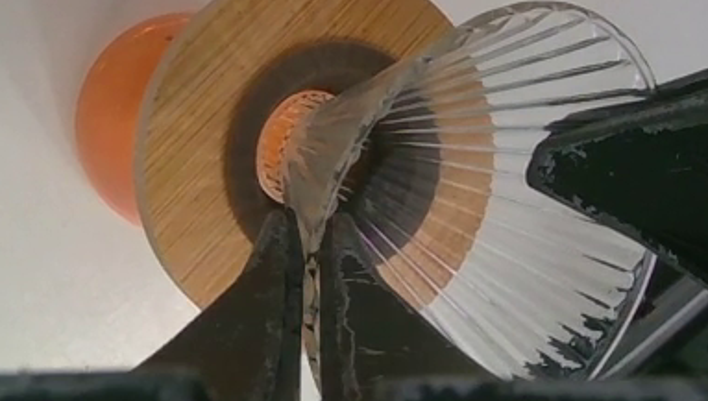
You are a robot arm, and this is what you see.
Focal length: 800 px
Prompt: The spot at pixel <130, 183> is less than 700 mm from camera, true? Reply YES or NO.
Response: YES

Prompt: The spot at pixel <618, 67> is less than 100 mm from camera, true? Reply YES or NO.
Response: NO

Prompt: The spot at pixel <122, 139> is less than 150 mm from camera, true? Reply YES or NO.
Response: NO

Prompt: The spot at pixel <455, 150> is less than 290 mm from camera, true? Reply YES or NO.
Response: YES

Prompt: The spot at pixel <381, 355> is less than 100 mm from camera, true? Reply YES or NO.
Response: YES

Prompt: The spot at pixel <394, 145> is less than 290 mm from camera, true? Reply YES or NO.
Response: YES

